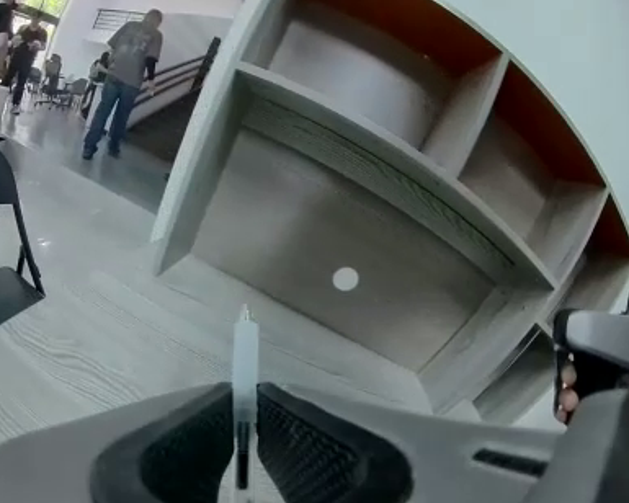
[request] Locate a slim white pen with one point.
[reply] (245, 361)
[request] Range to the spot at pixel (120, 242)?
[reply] Approx. 144.9 cm
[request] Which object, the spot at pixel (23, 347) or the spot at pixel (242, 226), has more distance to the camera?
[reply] The spot at pixel (242, 226)
